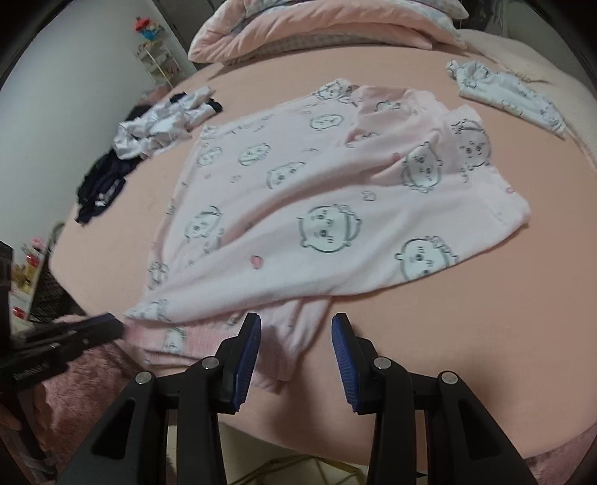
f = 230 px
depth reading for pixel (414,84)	258 millimeters
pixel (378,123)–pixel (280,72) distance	407 millimeters
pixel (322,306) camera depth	137 millimeters
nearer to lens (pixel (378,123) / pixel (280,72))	pixel (378,123)
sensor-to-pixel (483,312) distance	109 millimeters
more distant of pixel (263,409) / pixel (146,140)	pixel (146,140)
